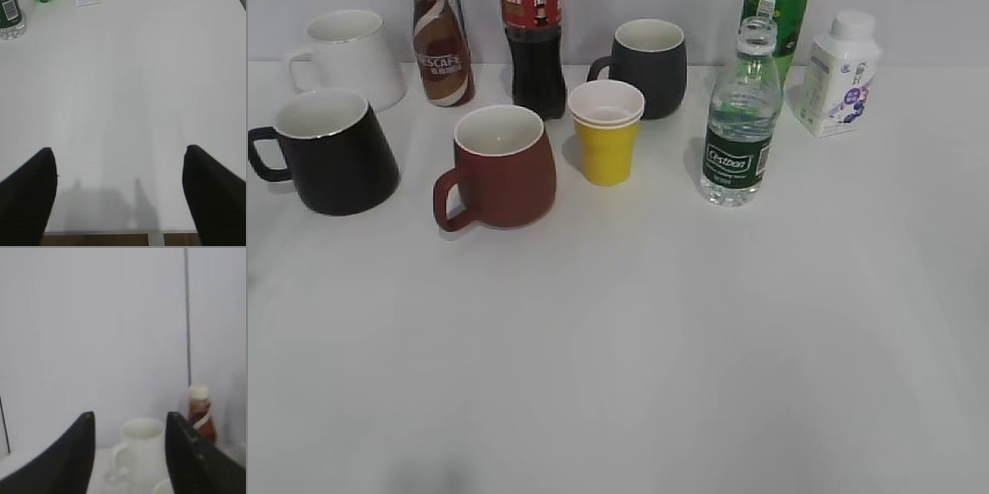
[request] Need depth of the pale grey-lilac wall located at <88, 330> from the camera.
[reply] 51.2 centimetres
[request] Need depth of the surface at <114, 470> from the camera.
[reply] 42.9 centimetres
[request] Need depth of the surface at <218, 485> from the camera.
[reply] 6.5 centimetres
[request] Need depth of the surface at <99, 260> from the camera.
[reply] 48.3 centimetres
[request] Need depth of the surface at <24, 485> from the camera.
[reply] 6.5 centimetres
[request] Need depth of the surface at <27, 475> from the camera.
[reply] 7.0 centimetres
[request] Does the surface at <10, 298> or the surface at <43, 462> sit farther from the camera?
[reply] the surface at <10, 298>
[request] Measure how far the surface at <99, 260> and the pale grey-lilac wall located at <88, 330> are from each other.
[reply] 13.6 centimetres
